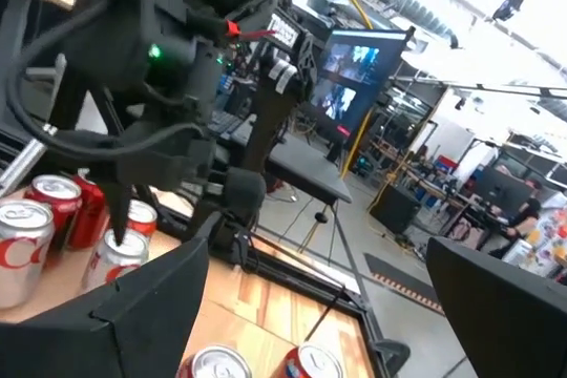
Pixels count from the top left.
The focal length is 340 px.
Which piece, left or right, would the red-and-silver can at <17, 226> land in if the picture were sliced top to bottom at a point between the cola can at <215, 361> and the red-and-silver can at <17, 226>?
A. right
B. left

B.

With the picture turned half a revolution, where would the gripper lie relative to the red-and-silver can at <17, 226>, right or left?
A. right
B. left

B.

